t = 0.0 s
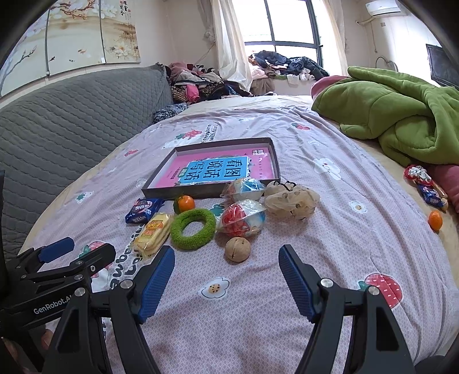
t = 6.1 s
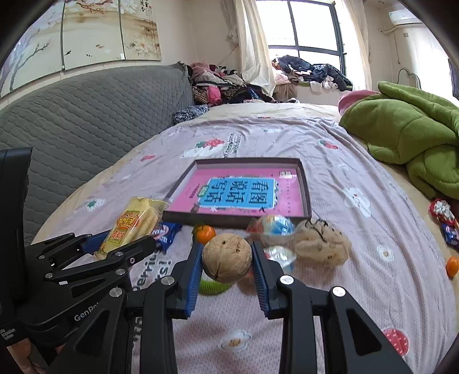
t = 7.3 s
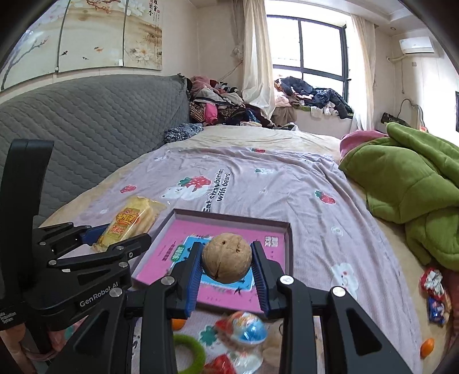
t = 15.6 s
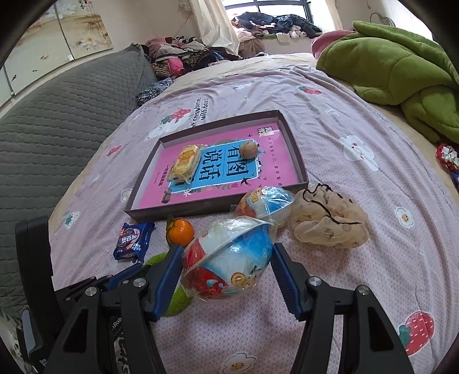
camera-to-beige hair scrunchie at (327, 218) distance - 14.2 cm
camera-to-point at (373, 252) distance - 14.3 cm
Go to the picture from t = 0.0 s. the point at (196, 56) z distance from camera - 196.9 cm
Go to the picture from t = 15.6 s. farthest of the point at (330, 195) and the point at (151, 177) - the point at (151, 177)
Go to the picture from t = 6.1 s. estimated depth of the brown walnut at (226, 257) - 10.1 cm
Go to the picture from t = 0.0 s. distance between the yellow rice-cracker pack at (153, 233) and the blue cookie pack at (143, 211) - 8.5 cm
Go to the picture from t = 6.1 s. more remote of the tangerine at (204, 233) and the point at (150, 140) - the point at (150, 140)
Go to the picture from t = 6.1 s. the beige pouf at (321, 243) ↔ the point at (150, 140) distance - 101.6 cm
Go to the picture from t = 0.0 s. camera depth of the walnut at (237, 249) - 21.0 cm
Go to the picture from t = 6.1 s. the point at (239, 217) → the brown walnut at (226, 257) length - 20.0 cm
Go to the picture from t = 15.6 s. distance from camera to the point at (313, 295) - 6.8 cm
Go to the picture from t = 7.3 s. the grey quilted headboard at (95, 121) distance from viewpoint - 64.1 cm
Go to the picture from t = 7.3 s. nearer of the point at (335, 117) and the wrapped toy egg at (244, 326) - the wrapped toy egg at (244, 326)
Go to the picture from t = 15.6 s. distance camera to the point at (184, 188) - 30.4 cm
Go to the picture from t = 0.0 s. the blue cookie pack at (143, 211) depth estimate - 31.3 cm
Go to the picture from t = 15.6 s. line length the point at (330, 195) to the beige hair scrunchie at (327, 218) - 6.4 cm
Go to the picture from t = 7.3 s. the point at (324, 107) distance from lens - 210.2 cm
